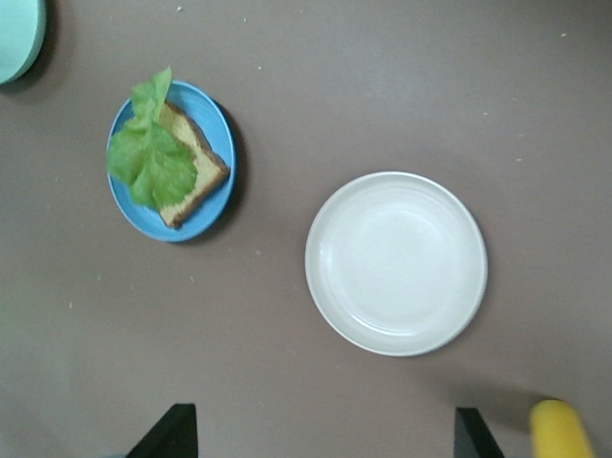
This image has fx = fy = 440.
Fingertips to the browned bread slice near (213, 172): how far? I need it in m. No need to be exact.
0.44

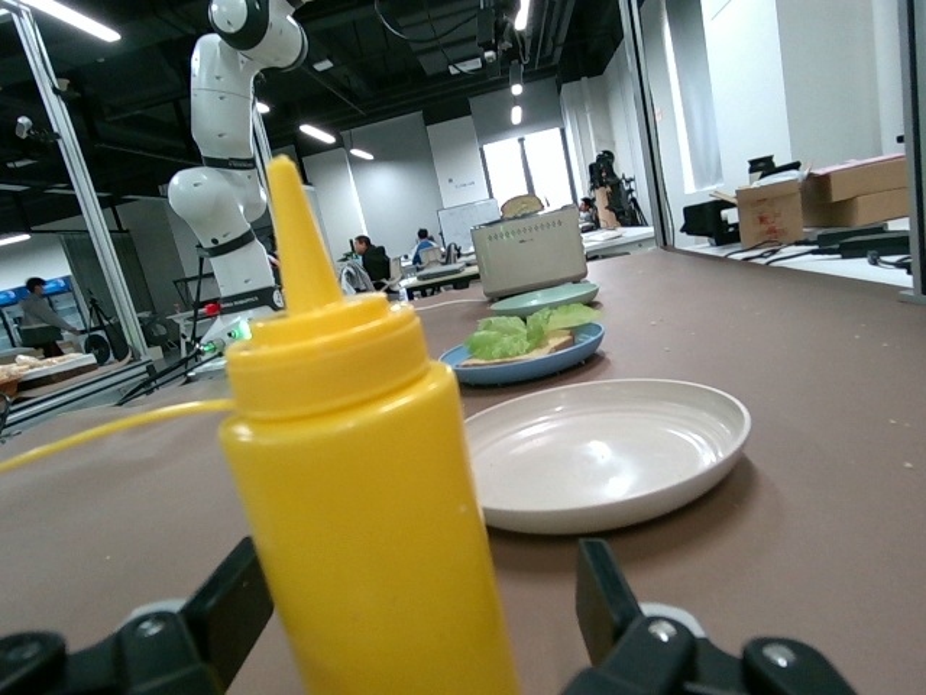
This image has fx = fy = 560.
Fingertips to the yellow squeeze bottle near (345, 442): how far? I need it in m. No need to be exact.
0.09

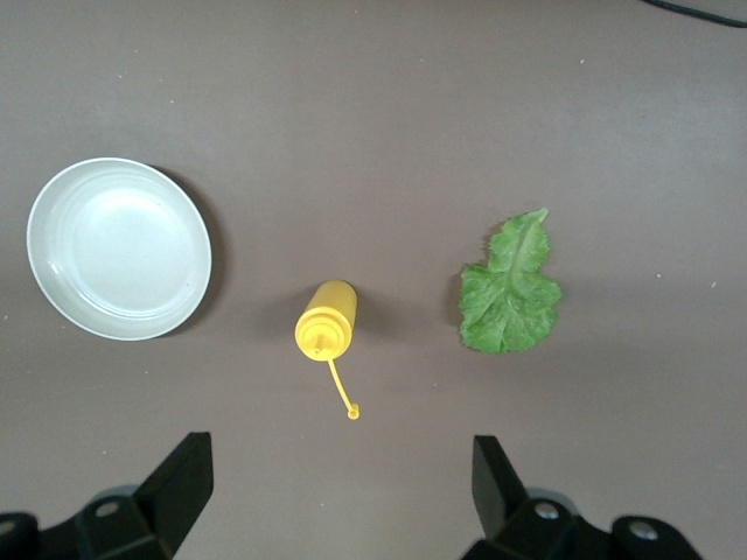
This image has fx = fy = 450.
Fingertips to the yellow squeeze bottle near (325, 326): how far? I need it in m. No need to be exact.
0.21

